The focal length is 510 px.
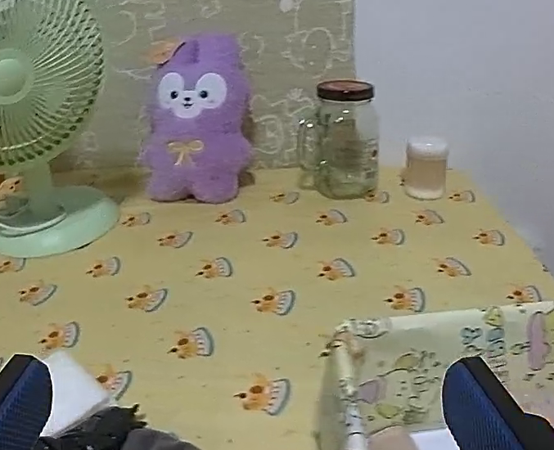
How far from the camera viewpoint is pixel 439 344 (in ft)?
0.830

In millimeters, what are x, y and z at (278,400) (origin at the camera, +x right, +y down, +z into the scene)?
(2, 121, 334)

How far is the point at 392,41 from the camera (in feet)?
2.183

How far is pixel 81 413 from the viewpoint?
0.961 feet

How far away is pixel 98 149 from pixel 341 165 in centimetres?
36.4

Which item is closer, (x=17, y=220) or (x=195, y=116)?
(x=17, y=220)

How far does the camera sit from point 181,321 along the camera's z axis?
415mm

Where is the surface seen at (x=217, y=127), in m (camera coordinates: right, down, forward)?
(-0.073, -0.121, 0.612)

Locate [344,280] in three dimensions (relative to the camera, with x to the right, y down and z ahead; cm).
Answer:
(6.4, 5.2, 46.8)

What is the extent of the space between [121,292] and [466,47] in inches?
22.55

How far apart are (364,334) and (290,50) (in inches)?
20.30

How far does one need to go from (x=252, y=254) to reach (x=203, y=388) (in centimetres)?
19.3

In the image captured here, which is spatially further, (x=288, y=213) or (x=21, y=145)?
(x=288, y=213)

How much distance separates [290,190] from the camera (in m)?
0.664

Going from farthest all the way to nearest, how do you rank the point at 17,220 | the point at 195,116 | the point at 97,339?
the point at 195,116, the point at 17,220, the point at 97,339

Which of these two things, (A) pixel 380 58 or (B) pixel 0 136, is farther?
(A) pixel 380 58

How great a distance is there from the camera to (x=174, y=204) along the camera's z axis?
63.1 cm

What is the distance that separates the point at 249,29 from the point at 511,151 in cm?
44.5

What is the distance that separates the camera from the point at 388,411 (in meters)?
0.270

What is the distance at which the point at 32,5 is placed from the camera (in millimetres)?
398

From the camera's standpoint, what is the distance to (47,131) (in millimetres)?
460

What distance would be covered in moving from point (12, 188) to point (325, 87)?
487 mm

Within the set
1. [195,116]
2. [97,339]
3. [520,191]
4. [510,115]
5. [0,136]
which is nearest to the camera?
[97,339]
